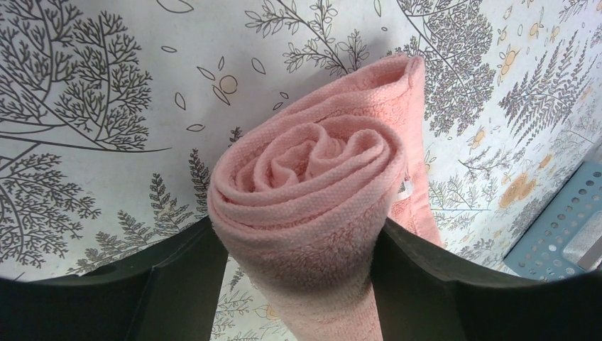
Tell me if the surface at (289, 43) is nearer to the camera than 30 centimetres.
yes
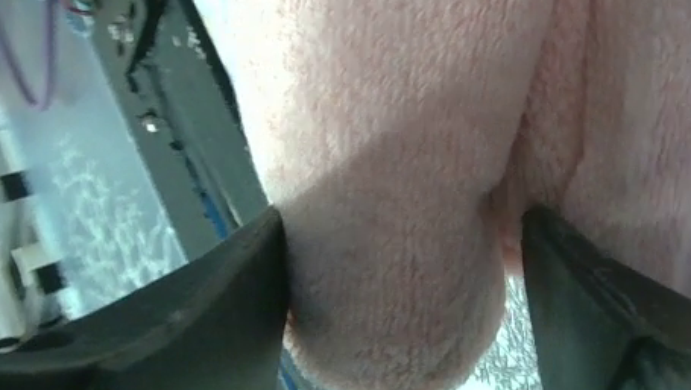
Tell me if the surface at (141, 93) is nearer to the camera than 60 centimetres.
yes
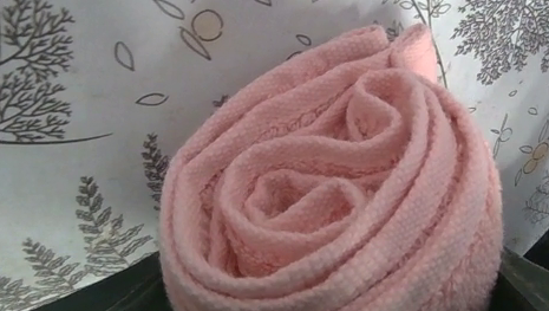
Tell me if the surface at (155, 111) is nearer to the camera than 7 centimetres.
no
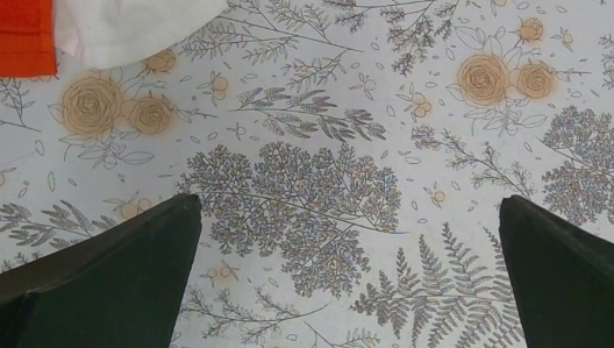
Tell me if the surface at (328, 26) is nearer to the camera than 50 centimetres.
yes
